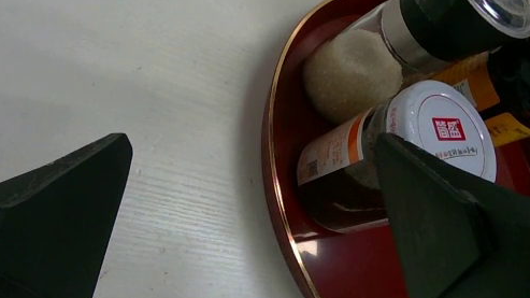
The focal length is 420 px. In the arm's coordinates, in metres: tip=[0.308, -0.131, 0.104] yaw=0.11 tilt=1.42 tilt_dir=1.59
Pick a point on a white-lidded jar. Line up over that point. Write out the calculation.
White-lidded jar: pixel (428, 114)
Going straight down, the gripper lands at: (168, 202)
Error right in the image ≈ 0.088 m
Error up in the image ≈ 0.029 m
Image right, in the arm's axes = (cos(yaw), sin(yaw)) = (cos(0.11), sin(0.11)) = (0.994, 0.110)
Image up, in the arm's axes = (-sin(yaw), cos(yaw)) = (-0.110, 0.994)
Move = error right * image right + error up * image up = 0.088 * (0.994, 0.110) + 0.029 * (-0.110, 0.994) = (0.084, 0.039) m
Goal = tip + move = (0.308, -0.131) + (0.084, 0.039) = (0.392, -0.092) m
Distance to move = sqrt(0.084^2 + 0.039^2) = 0.093 m
Lined up before moving (within 0.02 m)? 0.093 >= 0.02, so no
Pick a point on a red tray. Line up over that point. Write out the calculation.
Red tray: pixel (349, 278)
Going straight down, the gripper lands at: (168, 202)
Error right in the image ≈ 0.114 m
Error up in the image ≈ -0.032 m
Image right, in the arm's axes = (cos(yaw), sin(yaw)) = (cos(0.11), sin(0.11)) = (0.994, 0.110)
Image up, in the arm's axes = (-sin(yaw), cos(yaw)) = (-0.110, 0.994)
Move = error right * image right + error up * image up = 0.114 * (0.994, 0.110) + (-0.032) * (-0.110, 0.994) = (0.117, -0.019) m
Goal = tip + move = (0.308, -0.131) + (0.117, -0.019) = (0.425, -0.150) m
Distance to move = sqrt(0.117^2 + (-0.019)^2) = 0.119 m
Lined up before moving (within 0.02 m)? 0.119 >= 0.02, so no
